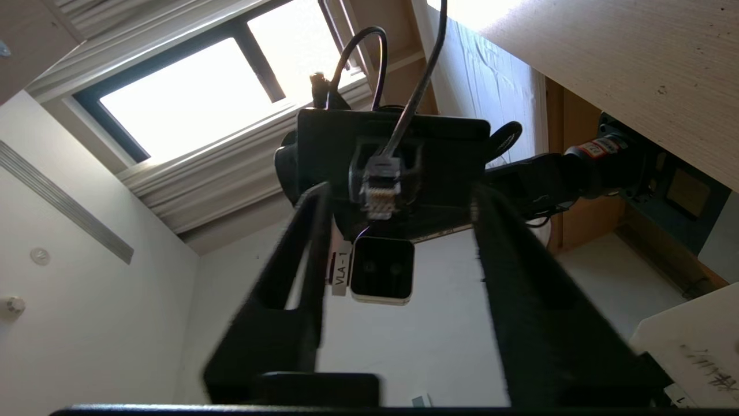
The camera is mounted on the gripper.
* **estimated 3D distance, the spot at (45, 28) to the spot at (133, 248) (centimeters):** 183
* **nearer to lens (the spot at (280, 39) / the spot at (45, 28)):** spot at (45, 28)
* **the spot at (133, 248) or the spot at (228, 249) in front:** spot at (133, 248)
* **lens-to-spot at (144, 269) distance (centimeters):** 236
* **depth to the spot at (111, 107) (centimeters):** 239
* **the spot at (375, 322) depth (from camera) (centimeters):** 213
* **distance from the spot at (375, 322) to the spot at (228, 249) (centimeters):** 144
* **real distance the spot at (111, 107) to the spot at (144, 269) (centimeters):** 107
